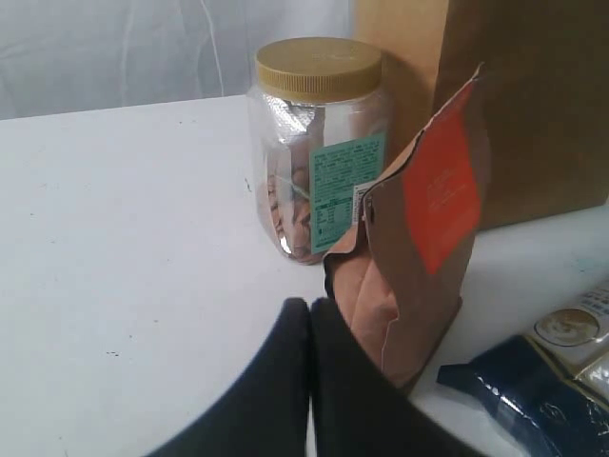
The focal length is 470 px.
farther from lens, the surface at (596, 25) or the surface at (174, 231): the surface at (174, 231)
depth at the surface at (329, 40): 0.373 metres
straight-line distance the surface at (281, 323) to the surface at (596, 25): 0.352 metres
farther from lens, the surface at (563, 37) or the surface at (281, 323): the surface at (563, 37)
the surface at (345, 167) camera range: 0.345 metres
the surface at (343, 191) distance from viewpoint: 0.356 metres
